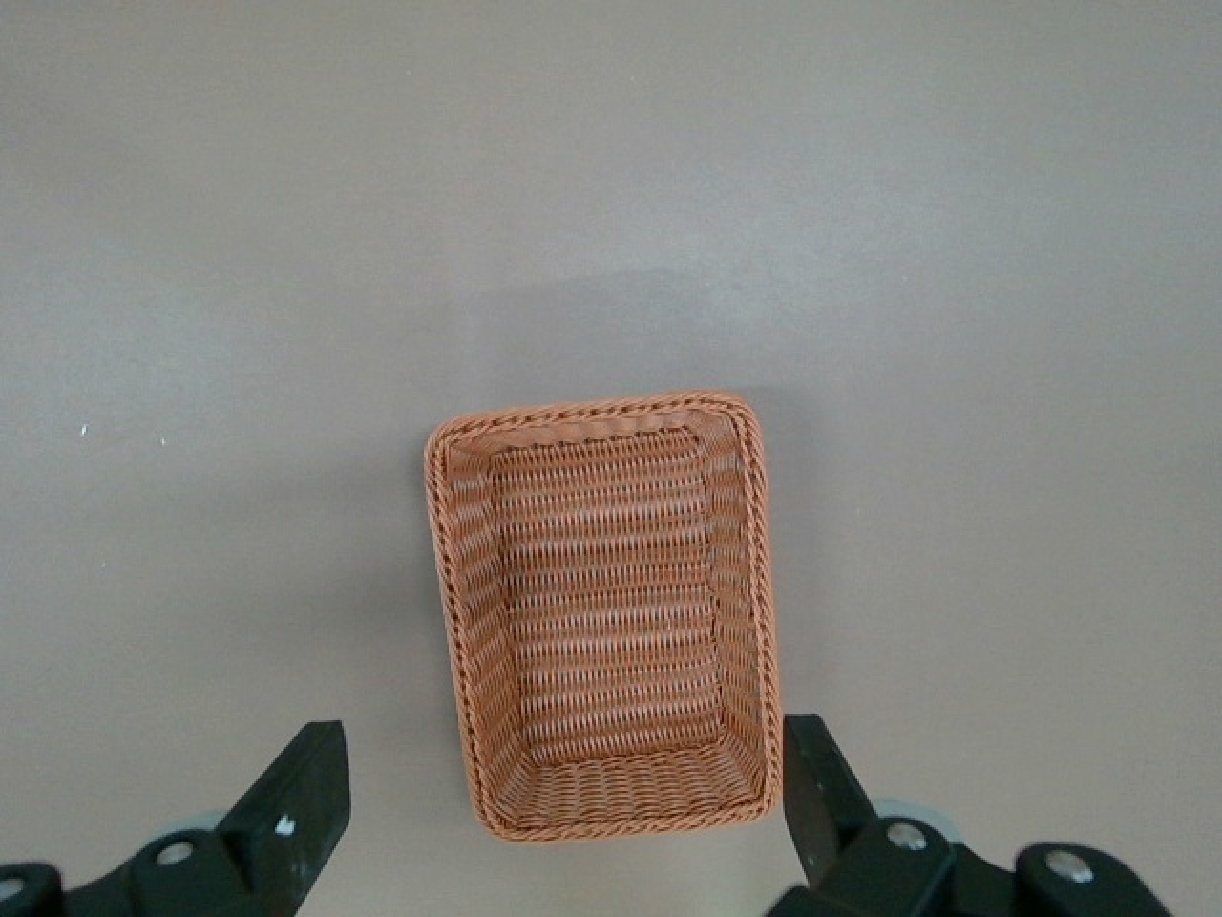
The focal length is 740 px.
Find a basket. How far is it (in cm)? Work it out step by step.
Pixel: (600, 526)
Edge pixels: (588, 403), (632, 831)
Apparent span = √((632 − 588)² + (831 − 403)²) = 430 px
Real span ≈ 32.4 cm
Depth = focal length × real span ÷ apparent span = 740 × 32.4 ÷ 430 = 55.8 cm
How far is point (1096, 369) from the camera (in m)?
0.571
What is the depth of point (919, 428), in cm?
58.2
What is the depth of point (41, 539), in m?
0.612
